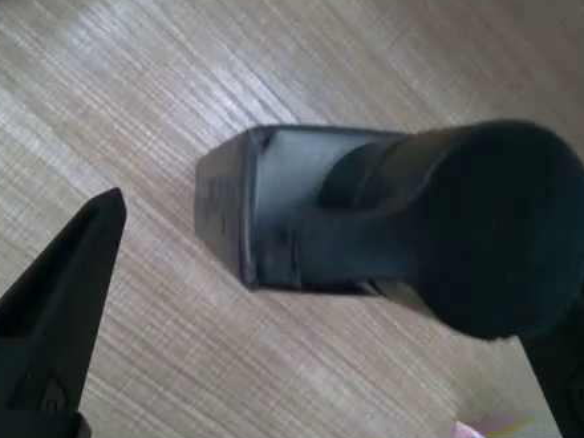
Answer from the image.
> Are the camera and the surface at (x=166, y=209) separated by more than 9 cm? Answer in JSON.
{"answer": true}
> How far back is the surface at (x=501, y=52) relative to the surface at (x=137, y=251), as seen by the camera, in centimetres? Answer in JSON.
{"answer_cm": 7.1}
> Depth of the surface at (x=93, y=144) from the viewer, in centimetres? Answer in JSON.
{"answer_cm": 18.5}
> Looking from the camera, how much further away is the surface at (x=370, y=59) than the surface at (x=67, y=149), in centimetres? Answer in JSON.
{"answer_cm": 5.2}
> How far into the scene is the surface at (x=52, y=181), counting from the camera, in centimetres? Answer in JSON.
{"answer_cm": 18.0}
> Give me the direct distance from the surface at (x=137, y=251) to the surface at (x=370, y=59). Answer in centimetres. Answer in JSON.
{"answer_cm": 15.6}
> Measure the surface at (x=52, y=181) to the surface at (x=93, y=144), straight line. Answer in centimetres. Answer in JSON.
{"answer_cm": 2.4}
